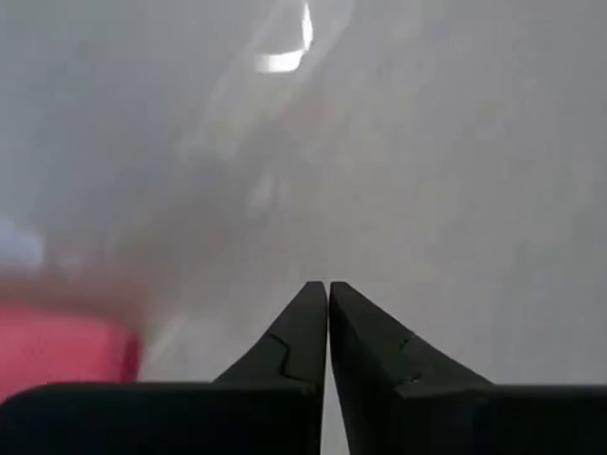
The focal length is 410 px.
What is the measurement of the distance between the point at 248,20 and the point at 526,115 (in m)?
0.128

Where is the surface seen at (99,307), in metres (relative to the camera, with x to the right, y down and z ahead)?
(-0.072, 0.028, 0.141)

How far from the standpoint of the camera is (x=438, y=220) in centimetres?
17.7

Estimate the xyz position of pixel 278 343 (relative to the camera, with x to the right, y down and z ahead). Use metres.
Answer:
(-0.004, 0.020, 0.070)

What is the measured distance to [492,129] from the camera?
0.593 ft

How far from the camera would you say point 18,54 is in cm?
12.8

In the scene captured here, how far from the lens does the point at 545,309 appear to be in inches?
7.81

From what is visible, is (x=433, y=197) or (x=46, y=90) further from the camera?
(x=433, y=197)

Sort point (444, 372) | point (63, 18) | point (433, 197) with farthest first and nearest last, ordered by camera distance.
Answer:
point (433, 197) → point (63, 18) → point (444, 372)

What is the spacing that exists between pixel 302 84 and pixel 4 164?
10.6 centimetres

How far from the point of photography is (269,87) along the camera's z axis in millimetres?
151

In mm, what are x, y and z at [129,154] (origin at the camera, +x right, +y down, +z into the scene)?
(-60, -25, 140)

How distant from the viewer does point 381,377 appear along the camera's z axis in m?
0.064

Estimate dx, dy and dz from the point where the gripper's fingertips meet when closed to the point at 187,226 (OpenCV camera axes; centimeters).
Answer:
(-4.9, -2.0, 3.8)

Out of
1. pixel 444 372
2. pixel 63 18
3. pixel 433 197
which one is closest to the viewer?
pixel 444 372

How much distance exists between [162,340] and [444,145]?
137 mm

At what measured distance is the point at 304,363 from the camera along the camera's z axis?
64mm

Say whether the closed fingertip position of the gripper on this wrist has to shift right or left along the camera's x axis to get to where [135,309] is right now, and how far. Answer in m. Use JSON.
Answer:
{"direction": "left", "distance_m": 0.067}

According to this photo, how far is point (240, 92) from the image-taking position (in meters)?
0.149

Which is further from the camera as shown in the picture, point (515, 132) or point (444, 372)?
point (515, 132)

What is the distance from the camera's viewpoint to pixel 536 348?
199mm

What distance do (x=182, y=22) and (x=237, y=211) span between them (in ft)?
0.225

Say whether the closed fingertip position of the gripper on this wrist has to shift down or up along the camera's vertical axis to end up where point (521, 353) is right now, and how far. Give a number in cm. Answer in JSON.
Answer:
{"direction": "down", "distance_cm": 4.0}

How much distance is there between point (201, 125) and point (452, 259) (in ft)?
0.389

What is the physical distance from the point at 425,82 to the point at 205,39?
3.49 inches

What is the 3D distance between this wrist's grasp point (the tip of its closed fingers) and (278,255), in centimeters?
5.2

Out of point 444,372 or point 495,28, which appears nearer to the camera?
point 444,372
